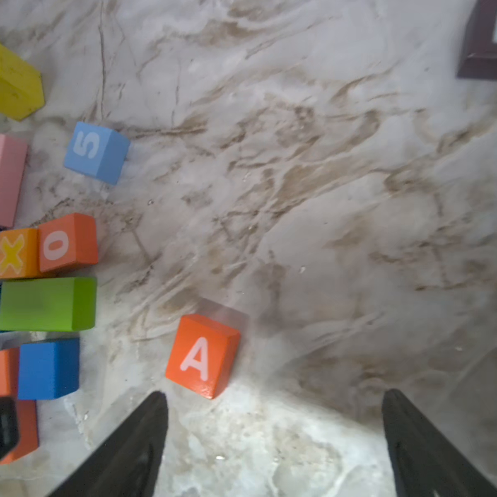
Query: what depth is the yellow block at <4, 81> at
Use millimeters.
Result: 184 mm
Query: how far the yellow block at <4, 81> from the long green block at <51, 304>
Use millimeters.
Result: 143 mm
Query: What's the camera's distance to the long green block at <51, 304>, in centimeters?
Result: 16.4 cm
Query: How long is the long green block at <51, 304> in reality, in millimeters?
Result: 61 mm
